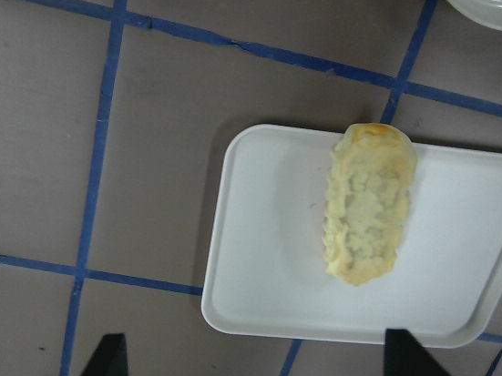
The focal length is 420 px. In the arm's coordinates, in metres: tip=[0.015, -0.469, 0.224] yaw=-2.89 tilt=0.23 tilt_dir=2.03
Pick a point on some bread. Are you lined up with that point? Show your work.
Bread: at (374, 156)
Where the gripper would land: (222, 170)
Gap right in the picture ≈ 0.115 m
Gap up in the picture ≈ 0.022 m
Picture right, in the arm's axes = (cos(yaw), sin(yaw)) = (cos(-2.89), sin(-2.89)) = (-0.969, -0.249)
Picture up, in the arm's axes = (-sin(yaw), cos(yaw)) = (0.249, -0.969)
Move = gap right · picture right + gap up · picture up = 0.115 · (-0.969, -0.249) + 0.022 · (0.249, -0.969) = (-0.106, -0.050) m
New position = tip + move = (0.015, -0.469) + (-0.106, -0.050) = (-0.091, -0.519) m
Length of the move = √((-0.106)² + (-0.050)²) = 0.117 m
Lined up (within 0.02 m)? 0.117 ≥ 0.02, so no
